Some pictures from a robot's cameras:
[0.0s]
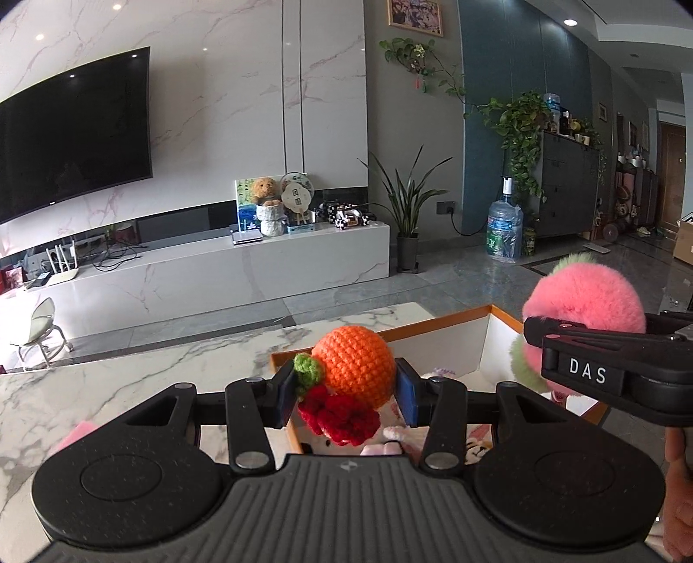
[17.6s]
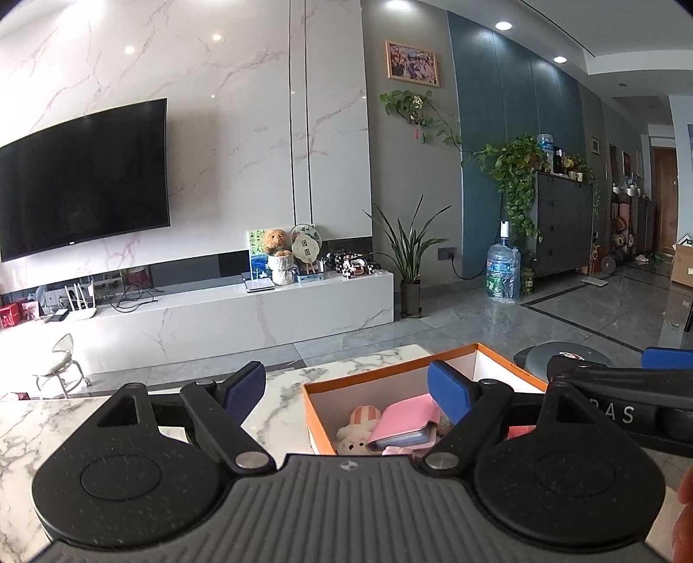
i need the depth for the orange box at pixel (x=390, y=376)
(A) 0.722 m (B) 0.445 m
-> (B)
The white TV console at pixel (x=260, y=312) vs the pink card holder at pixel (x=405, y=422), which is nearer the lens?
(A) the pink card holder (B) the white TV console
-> (A)
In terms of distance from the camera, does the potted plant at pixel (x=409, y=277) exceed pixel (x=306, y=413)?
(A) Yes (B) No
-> (A)
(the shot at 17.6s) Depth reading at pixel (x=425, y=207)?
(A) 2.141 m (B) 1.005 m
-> (A)
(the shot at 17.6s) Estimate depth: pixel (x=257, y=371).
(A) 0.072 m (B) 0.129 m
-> (B)
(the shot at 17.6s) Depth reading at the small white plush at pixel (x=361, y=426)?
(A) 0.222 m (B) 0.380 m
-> (B)
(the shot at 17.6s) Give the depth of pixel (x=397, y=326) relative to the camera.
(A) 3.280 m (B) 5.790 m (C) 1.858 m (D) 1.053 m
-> (C)
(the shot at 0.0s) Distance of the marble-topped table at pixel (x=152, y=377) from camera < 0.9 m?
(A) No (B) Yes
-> (B)
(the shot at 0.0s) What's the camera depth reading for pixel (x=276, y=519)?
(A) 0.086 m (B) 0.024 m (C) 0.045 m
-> (C)
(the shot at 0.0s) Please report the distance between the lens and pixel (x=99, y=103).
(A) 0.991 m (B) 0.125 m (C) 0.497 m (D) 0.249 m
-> (A)
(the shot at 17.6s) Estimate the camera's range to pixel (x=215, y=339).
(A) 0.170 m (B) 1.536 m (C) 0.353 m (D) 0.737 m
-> (B)
